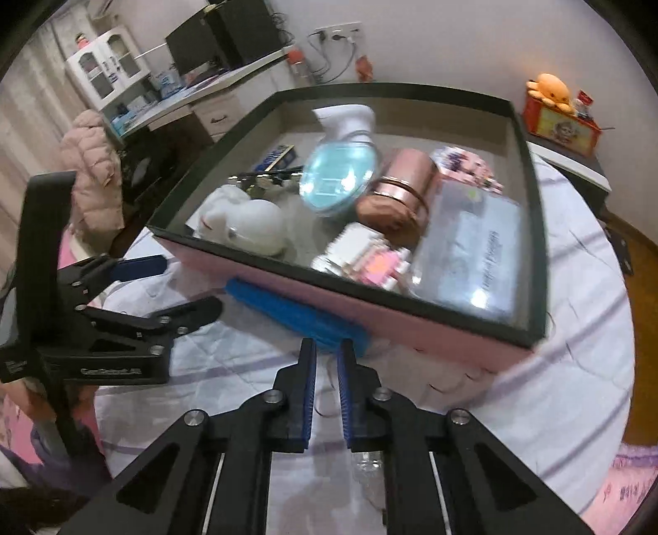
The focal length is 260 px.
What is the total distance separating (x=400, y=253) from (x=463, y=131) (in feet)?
0.59

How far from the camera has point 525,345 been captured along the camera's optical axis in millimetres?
73

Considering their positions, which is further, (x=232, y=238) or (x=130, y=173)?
(x=130, y=173)

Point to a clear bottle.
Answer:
(366, 465)

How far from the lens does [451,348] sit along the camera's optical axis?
0.10m

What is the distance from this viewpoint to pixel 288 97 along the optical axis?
0.26 metres

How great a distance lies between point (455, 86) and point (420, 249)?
1.18m

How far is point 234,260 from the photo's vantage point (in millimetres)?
133

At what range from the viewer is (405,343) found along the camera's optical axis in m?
0.13

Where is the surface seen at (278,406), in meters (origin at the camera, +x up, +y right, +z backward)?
(-0.044, -0.016, -0.071)

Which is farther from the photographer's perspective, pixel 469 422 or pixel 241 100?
pixel 241 100

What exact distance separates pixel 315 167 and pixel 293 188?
0.167 feet

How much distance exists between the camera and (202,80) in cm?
104.1

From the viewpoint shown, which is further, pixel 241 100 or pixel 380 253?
pixel 241 100

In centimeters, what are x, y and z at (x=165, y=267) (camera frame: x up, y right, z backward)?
(0.2, -15.5, -20.8)

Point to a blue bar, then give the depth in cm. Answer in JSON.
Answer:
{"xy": [295, 316], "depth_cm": 14.5}

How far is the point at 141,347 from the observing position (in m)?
0.10

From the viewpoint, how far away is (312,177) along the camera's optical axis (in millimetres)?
176

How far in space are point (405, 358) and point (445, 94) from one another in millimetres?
240
